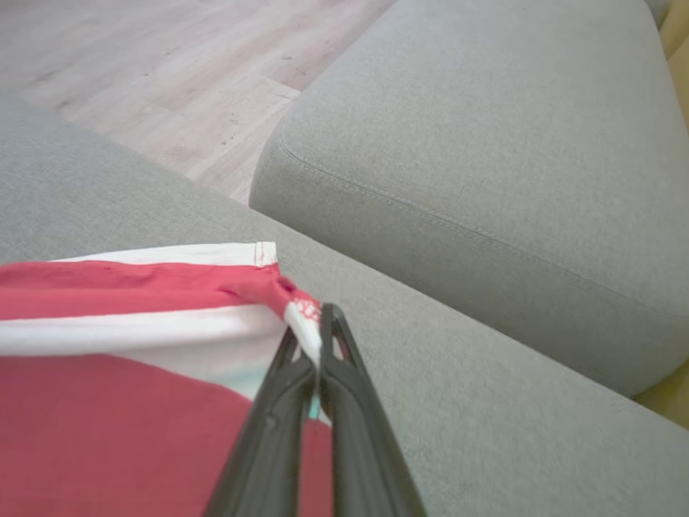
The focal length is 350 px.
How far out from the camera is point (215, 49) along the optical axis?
1.179 metres

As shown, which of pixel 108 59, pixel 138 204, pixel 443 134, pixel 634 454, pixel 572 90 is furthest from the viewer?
pixel 108 59

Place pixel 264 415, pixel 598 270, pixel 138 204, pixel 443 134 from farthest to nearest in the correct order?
1. pixel 443 134
2. pixel 598 270
3. pixel 138 204
4. pixel 264 415

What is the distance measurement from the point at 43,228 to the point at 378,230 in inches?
12.29

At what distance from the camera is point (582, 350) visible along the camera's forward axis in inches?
15.67

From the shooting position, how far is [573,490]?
21.0cm

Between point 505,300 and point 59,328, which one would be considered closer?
point 59,328

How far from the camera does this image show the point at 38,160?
0.302 metres

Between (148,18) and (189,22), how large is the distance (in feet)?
0.496

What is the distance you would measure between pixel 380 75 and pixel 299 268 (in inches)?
13.31

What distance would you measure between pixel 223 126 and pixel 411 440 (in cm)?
95.0

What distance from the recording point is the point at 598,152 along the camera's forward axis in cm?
45.6

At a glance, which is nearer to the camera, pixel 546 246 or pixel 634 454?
pixel 634 454

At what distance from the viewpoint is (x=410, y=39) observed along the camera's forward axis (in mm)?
567

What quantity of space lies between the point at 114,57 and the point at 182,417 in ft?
4.315

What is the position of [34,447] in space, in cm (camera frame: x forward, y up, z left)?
(15.6, -9.6, 15.8)

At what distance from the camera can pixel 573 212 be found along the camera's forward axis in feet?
1.302

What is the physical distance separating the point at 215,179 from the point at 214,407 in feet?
2.431

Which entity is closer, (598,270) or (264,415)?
(264,415)

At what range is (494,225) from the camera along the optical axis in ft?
1.268

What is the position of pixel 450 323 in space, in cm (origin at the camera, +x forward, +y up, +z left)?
(28.1, -5.1, -8.2)

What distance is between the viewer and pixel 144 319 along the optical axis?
0.604 ft

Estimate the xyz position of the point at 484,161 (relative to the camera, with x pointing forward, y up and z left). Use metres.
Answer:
(0.416, 0.107, -0.154)
